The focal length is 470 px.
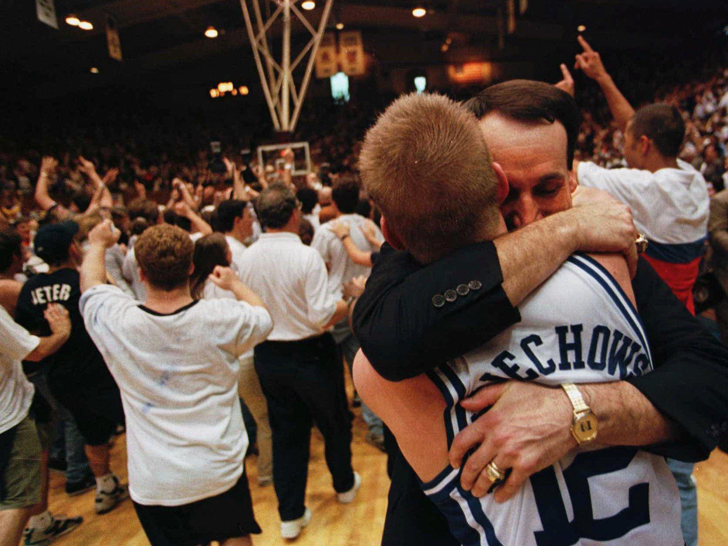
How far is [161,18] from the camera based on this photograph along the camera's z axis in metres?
11.5

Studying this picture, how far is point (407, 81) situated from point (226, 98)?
6.60 m

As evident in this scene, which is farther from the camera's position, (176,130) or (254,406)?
(176,130)

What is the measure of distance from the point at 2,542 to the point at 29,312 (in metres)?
1.27

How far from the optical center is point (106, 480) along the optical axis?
3445 millimetres

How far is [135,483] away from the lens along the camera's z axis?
2.13 m

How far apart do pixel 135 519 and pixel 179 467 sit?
170 centimetres

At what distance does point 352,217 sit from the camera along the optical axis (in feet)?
12.7

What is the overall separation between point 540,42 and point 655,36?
4753mm

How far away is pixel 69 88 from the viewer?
44.3ft

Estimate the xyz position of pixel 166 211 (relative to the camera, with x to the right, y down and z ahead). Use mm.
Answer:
(-1931, -607, 4729)

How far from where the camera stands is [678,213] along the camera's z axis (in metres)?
2.33

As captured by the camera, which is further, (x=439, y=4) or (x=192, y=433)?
(x=439, y=4)

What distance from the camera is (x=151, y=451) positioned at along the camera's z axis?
2.11 metres

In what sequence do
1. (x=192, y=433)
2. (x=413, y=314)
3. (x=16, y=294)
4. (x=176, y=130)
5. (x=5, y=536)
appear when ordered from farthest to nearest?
(x=176, y=130) → (x=16, y=294) → (x=5, y=536) → (x=192, y=433) → (x=413, y=314)

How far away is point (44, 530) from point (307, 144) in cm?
589

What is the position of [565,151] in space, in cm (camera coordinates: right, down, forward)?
(46, -28, 107)

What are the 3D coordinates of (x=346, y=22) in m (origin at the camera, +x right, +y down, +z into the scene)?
(-0.47, -6.90, 13.11)

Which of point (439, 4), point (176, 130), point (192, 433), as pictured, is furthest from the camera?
point (176, 130)

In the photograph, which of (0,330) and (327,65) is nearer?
(0,330)

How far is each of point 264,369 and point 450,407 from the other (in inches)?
92.6

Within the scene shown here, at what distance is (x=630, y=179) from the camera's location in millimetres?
2337

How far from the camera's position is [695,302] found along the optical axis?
3.31 metres
